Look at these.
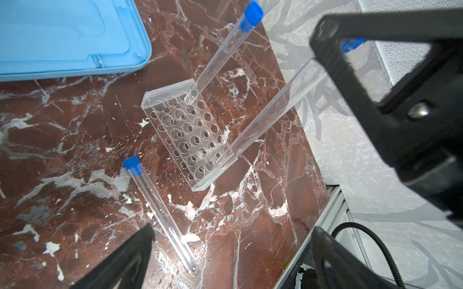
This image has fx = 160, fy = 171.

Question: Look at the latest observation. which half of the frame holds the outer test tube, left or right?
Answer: left

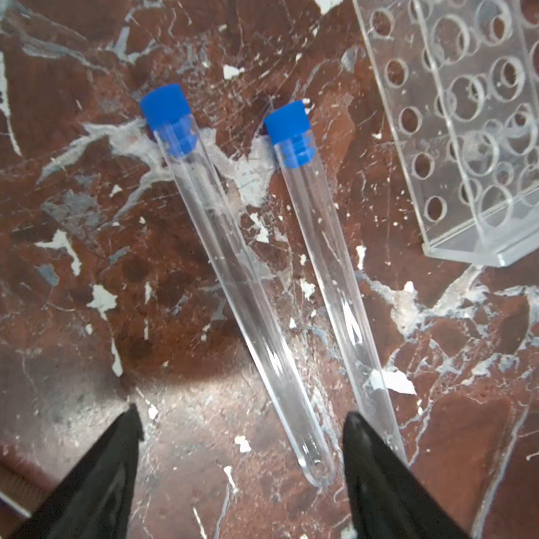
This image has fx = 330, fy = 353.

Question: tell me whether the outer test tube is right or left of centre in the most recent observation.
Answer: left

